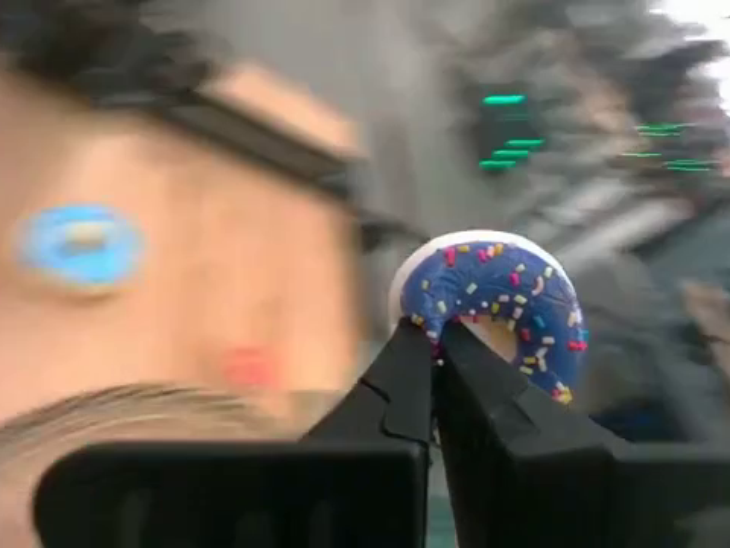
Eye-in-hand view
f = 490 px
(1) Which is the more faraway one, the spot at x=418, y=47 or the spot at x=724, y=233?
Solution: Farther: the spot at x=418, y=47
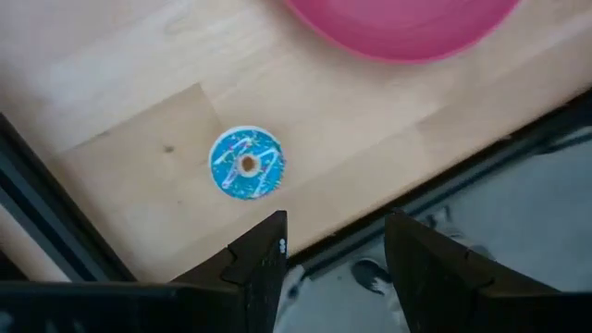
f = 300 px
(2) Which is the more faraway one, the spot at x=223, y=33 or the spot at x=215, y=257?
Solution: Farther: the spot at x=223, y=33
